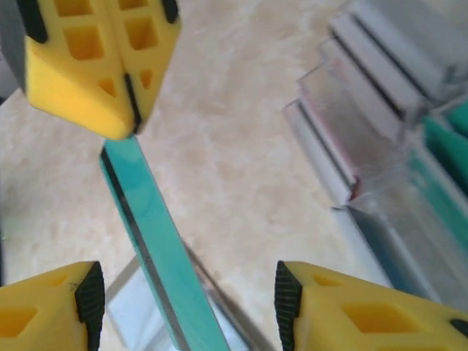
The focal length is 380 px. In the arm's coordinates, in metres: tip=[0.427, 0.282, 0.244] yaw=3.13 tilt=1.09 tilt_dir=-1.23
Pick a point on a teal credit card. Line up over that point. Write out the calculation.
Teal credit card: pixel (193, 327)
Going straight down, the gripper lands at: (372, 328)
Error right in the image ~ -0.024 m
Error up in the image ~ -0.007 m
Image right, in the arm's axes = (cos(yaw), sin(yaw)) = (cos(3.13), sin(3.13)) = (-1.000, 0.012)
Image up, in the arm's axes = (-sin(yaw), cos(yaw)) = (-0.012, -1.000)
Move = error right * image right + error up * image up = -0.024 * (-1.000, 0.012) + (-0.007) * (-0.012, -1.000) = (0.024, 0.007) m
New position = tip + move = (0.427, 0.282) + (0.024, 0.007) = (0.451, 0.289) m
Distance to move = sqrt(0.024**2 + 0.007**2) = 0.025 m
Lined up before the move (within 0.02 m)? 0.025 >= 0.02, so no
